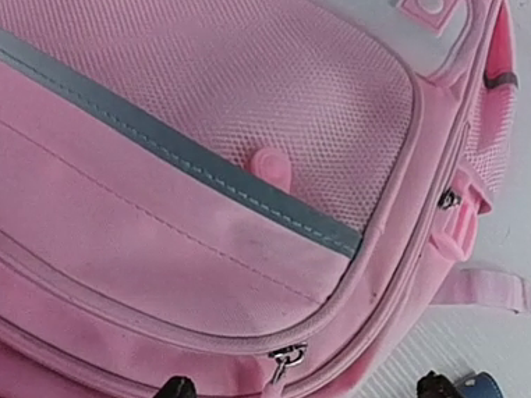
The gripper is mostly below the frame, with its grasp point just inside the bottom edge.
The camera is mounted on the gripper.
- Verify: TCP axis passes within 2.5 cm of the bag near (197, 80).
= no
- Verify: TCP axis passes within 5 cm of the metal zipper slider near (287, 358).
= yes
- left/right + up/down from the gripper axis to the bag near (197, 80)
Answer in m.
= 0.042 to the left and 0.041 up
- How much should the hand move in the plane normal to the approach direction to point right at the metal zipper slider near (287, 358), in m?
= 0.009 to the left and 0.038 down
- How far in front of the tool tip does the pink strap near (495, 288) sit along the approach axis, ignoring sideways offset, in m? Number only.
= 0.179
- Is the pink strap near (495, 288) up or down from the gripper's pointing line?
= down
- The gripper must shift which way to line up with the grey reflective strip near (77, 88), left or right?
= left
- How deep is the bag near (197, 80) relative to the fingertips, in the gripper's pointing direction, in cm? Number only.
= 9.6
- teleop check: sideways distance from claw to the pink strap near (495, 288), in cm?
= 12.8 to the right
